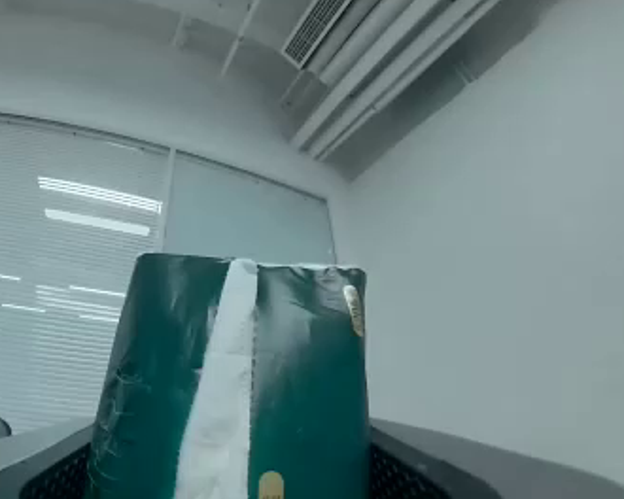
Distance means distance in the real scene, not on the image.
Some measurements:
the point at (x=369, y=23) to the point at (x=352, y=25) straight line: 0.1 meters
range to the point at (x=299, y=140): 2.0 meters
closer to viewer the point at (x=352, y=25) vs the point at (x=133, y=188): the point at (x=133, y=188)
